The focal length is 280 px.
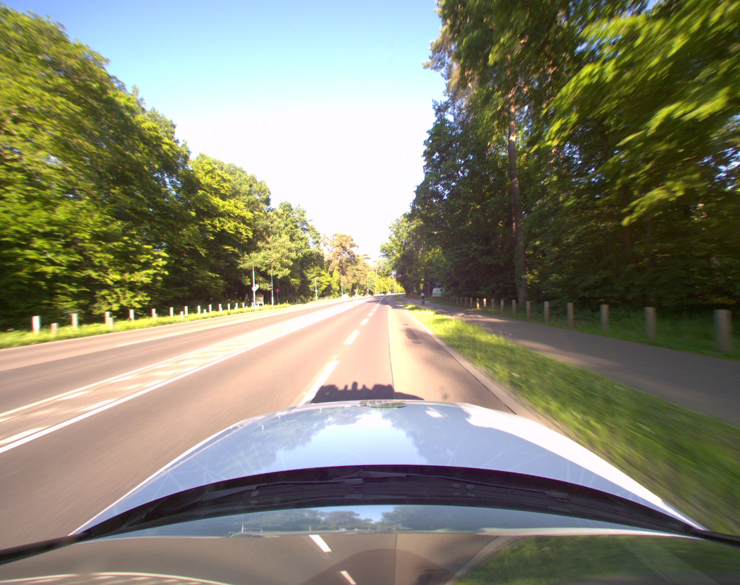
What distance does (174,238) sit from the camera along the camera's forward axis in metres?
25.1

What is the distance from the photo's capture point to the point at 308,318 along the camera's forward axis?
18647mm

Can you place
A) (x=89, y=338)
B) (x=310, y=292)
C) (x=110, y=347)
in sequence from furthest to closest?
1. (x=310, y=292)
2. (x=89, y=338)
3. (x=110, y=347)

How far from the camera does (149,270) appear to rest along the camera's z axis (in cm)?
1956

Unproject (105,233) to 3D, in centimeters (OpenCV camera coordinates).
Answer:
(-1593, -351, 1768)

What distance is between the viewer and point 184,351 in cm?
823

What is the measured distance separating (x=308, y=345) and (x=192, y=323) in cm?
1208

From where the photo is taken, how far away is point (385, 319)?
53.9ft

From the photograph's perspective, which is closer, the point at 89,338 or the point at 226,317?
the point at 89,338

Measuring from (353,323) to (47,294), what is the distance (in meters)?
17.0

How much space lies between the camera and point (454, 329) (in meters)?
10.7

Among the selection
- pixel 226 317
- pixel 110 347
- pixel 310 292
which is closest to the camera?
pixel 110 347

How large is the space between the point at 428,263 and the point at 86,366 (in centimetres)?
6083

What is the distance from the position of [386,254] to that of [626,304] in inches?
2680

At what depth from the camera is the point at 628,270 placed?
1061 cm

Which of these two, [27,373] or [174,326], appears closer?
[27,373]

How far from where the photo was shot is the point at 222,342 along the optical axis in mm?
9602

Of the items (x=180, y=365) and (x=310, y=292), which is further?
(x=310, y=292)

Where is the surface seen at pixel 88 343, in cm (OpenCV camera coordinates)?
(-940, 169, 982)

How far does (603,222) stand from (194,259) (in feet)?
125

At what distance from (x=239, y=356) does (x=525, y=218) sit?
13.3 meters

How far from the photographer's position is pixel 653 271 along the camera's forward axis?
9868mm

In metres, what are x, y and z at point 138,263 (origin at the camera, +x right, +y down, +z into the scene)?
(-16.23, -2.02, 20.47)
